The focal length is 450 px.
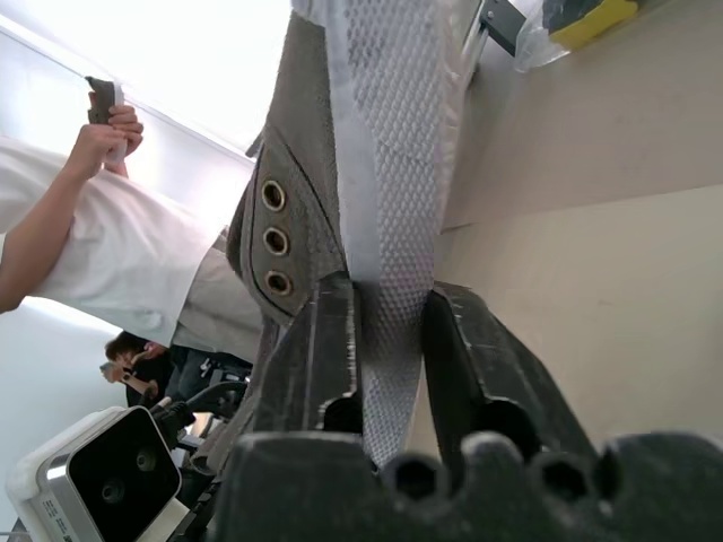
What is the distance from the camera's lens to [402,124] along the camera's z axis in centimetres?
7.8

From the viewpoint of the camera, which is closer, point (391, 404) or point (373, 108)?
point (373, 108)

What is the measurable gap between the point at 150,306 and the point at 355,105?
0.951m

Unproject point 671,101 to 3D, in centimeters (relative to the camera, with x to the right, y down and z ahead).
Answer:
(21.2, -11.4, 29.7)

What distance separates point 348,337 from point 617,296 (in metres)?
0.256

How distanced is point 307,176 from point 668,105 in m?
0.305

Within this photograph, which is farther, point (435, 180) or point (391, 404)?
point (391, 404)

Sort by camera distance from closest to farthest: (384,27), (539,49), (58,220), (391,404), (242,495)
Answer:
1. (242,495)
2. (384,27)
3. (391,404)
4. (539,49)
5. (58,220)

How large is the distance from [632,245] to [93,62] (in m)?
1.389

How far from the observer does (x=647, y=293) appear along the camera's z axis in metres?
0.254

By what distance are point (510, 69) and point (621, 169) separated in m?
0.255

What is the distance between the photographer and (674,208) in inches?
10.31

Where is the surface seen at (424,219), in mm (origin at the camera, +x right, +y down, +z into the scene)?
(13, -9, 84)

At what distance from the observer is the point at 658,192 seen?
0.276 meters

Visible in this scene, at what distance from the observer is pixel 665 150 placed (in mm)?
284

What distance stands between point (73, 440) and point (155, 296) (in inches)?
32.50

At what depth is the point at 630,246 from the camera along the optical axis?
0.906 ft

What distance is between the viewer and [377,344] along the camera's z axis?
0.313ft

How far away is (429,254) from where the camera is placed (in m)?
0.087

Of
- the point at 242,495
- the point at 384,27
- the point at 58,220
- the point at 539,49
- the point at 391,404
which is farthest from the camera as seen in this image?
the point at 58,220

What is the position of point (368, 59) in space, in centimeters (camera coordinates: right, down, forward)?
(0.2, -3.6, 7.6)

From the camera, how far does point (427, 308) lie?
0.089 meters

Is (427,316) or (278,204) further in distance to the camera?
(278,204)
